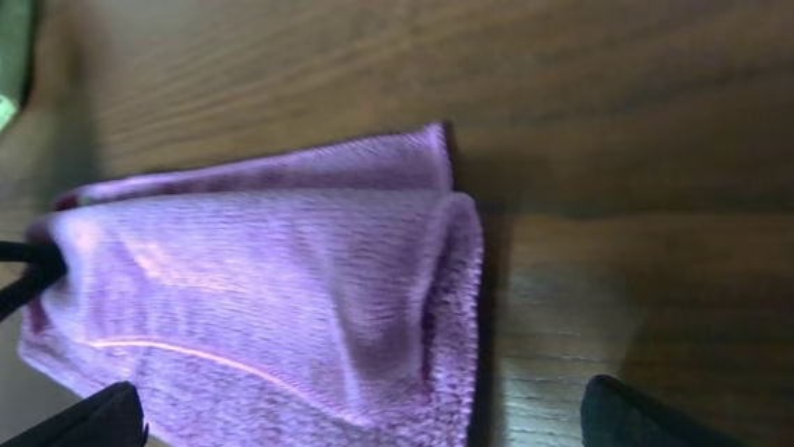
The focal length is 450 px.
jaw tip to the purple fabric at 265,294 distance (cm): 7.0
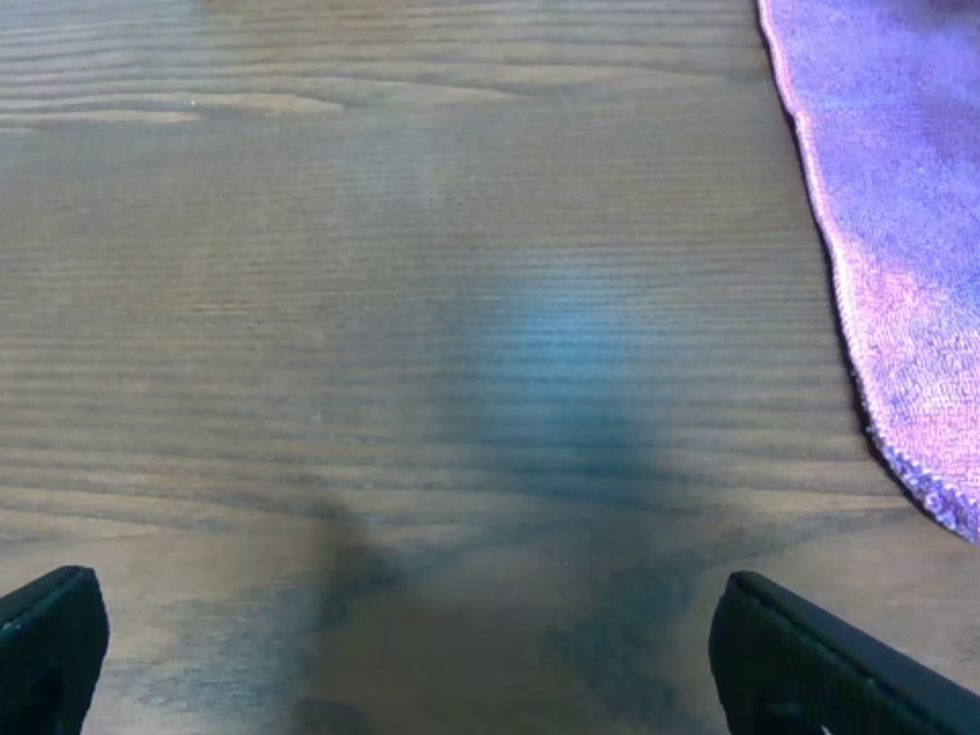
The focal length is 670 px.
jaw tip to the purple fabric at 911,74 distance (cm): 30.7
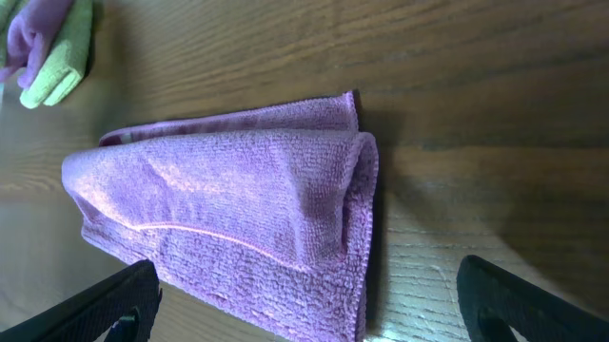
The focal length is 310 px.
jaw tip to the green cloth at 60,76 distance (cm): 43.7
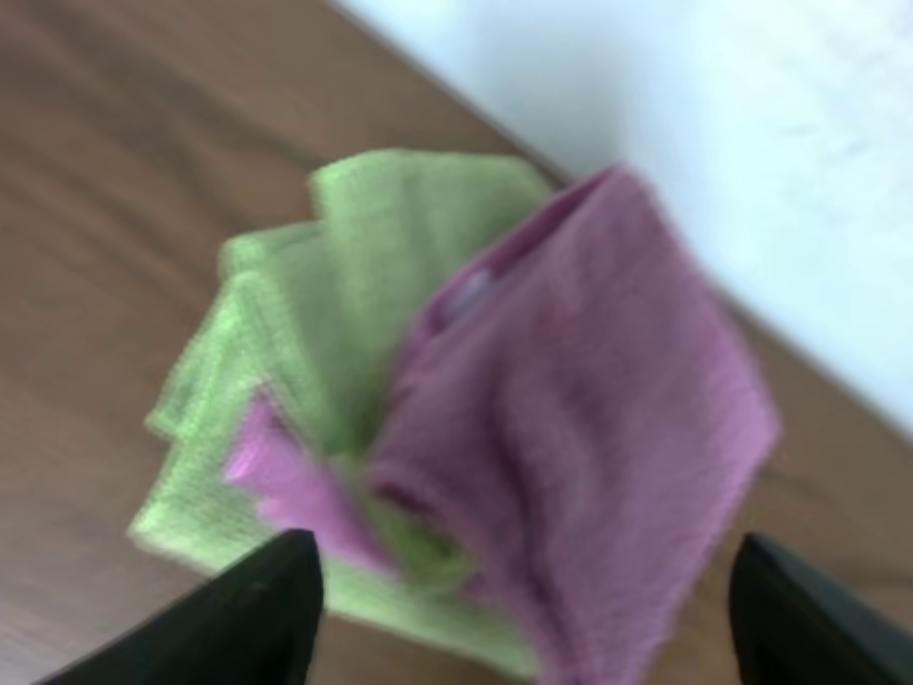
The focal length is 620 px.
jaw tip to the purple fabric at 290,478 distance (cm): 11.8
